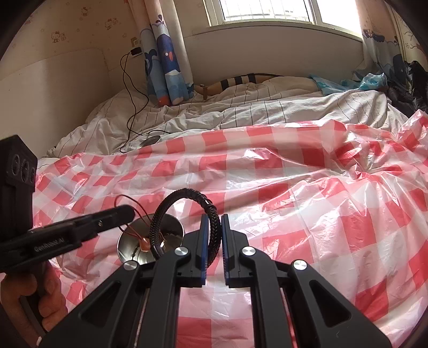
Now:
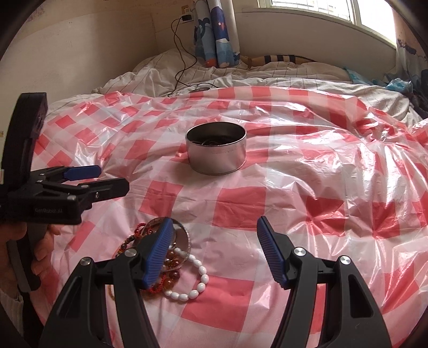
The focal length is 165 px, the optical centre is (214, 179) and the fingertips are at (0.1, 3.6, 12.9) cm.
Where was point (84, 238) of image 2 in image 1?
out of view
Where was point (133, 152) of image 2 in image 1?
[82, 249]
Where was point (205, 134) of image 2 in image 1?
[145, 223]
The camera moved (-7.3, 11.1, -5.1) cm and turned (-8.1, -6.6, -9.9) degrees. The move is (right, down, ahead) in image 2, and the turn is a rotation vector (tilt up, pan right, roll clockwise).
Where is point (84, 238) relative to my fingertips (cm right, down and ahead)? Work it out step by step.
Match in image 1: out of view, so can't triangulate
Estimated depth ≈ 17.2 cm
Right of the camera ≈ -18.9 cm
Down from the camera ≈ 8.4 cm
Offset = (right, down, depth) − fingertips = (-18.9, 8.4, 17.2) − (0.1, 3.6, 12.9) = (-19.0, 4.8, 4.3) cm
Between the fingers? no
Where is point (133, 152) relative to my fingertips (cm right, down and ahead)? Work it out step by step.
Match in image 1: (82, 249)
Lens distortion: too large to triangulate
Estimated depth ≈ 31.1 cm
Right of the camera ≈ -17.0 cm
Down from the camera ≈ -5.7 cm
Offset = (right, down, depth) − fingertips = (-17.0, -5.7, 31.1) − (0.1, 3.6, 12.9) = (-17.1, -9.3, 18.2) cm
Between the fingers? no
